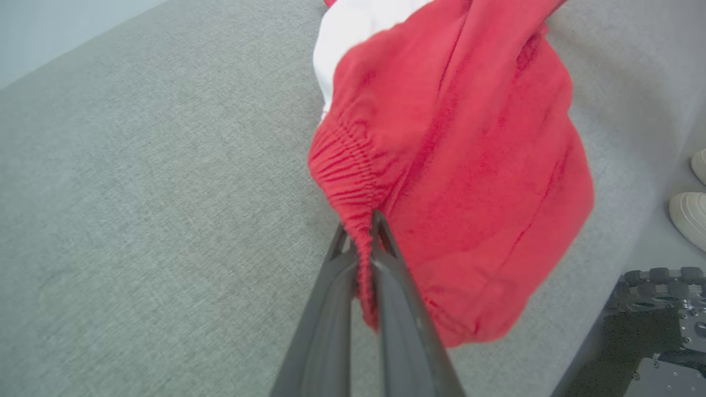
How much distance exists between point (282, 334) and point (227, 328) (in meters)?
0.03

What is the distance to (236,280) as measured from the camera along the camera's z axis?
13.2cm

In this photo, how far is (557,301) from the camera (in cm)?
14.0

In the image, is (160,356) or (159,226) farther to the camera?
(159,226)

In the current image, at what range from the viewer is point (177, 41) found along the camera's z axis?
0.22 m

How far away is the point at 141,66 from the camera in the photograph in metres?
0.20

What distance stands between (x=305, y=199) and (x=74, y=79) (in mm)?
233

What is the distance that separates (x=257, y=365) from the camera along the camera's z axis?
120mm

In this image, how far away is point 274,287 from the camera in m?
0.13

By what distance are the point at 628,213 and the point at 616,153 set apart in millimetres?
47

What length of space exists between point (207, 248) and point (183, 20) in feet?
0.76

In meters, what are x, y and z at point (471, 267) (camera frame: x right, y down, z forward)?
(0.054, 0.026, 0.121)

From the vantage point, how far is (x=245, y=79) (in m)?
0.19

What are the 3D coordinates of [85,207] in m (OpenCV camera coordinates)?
(-0.154, -0.002, 0.147)

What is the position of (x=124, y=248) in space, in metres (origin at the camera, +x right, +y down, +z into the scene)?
(-0.121, 0.020, 0.137)

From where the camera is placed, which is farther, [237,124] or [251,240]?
[237,124]

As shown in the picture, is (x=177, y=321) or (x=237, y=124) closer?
(x=177, y=321)

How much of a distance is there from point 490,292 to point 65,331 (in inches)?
7.99

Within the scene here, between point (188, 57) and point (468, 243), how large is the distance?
0.801 feet

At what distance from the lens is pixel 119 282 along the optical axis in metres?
0.13

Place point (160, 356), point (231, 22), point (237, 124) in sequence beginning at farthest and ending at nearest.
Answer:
point (231, 22) > point (237, 124) > point (160, 356)

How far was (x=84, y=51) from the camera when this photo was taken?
22.7cm

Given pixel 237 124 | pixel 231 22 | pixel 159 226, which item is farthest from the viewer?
pixel 231 22
